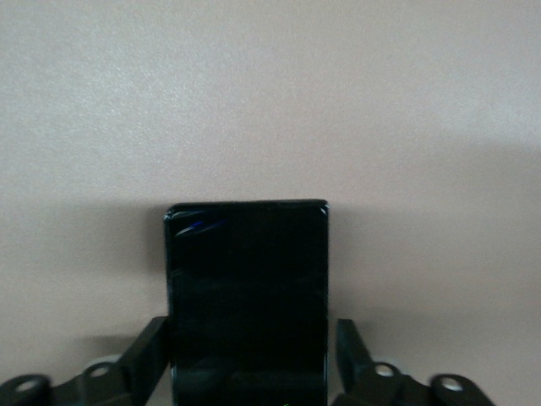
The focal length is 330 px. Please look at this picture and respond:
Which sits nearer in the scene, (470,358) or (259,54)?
(259,54)

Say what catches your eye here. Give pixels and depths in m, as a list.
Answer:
- phone (247, 295): 0.128 m

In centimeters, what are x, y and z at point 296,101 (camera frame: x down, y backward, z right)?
(-4.8, -15.0, 1.1)

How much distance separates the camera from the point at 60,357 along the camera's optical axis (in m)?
0.142

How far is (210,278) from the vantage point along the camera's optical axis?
0.417 ft

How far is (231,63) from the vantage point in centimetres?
14.2

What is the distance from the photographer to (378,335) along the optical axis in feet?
0.558

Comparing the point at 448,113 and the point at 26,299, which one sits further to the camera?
the point at 448,113

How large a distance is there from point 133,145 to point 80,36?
46mm

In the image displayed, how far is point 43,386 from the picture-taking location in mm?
100

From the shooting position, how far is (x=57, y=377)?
143 mm

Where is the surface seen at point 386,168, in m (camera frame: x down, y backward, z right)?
(-0.019, -0.163, 0.057)

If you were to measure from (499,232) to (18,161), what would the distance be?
0.233m

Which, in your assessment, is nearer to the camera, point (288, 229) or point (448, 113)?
point (288, 229)

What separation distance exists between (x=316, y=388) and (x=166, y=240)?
85 millimetres

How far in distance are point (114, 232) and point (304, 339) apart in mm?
92

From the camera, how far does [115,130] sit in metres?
0.136

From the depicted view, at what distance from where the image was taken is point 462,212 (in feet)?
0.574
